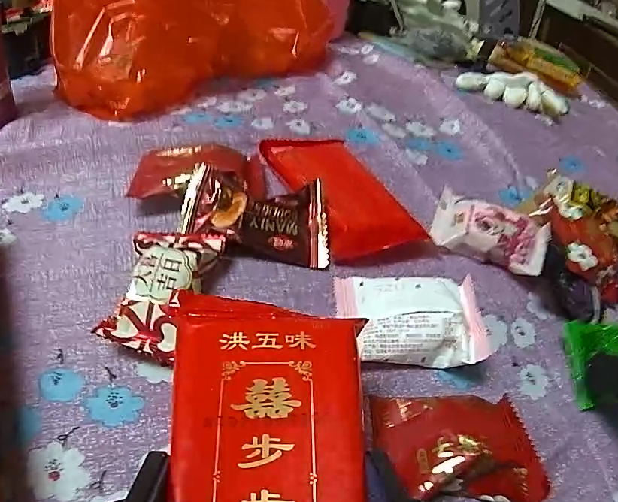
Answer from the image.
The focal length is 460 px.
Find a small red packet. Give the pixel, then the depth in inches. column 462, row 452, 5.2 in
Identify the one closer to the camera: the point at column 232, row 256 or the point at column 186, row 153. point at column 232, row 256
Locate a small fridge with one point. small fridge not found
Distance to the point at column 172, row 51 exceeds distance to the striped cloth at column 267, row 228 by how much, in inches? no striped cloth in view
